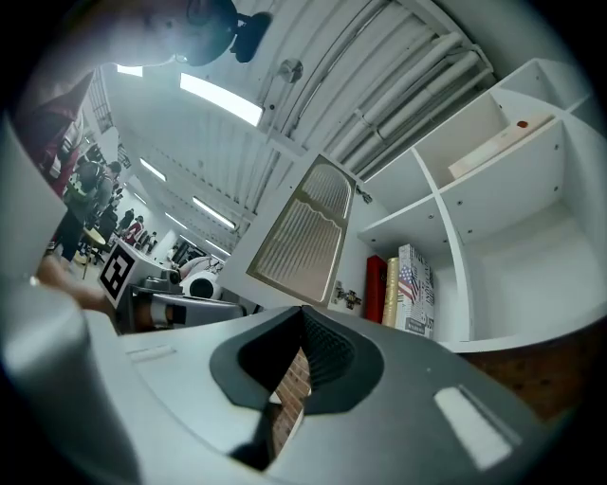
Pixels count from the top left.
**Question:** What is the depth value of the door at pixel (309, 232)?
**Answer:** 15.6 inches.

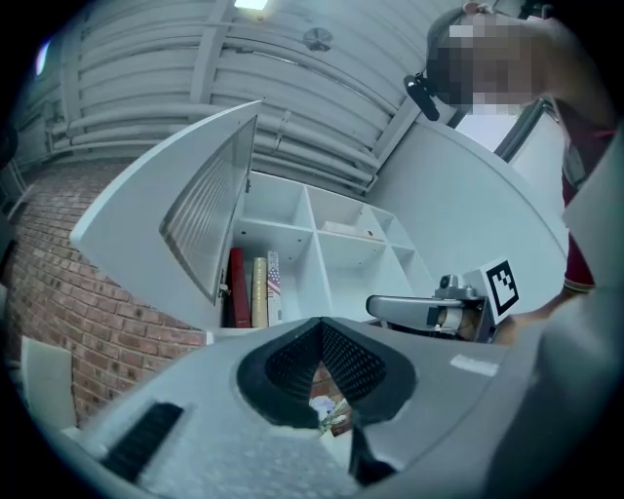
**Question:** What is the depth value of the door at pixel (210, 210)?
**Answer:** 7.6 inches.

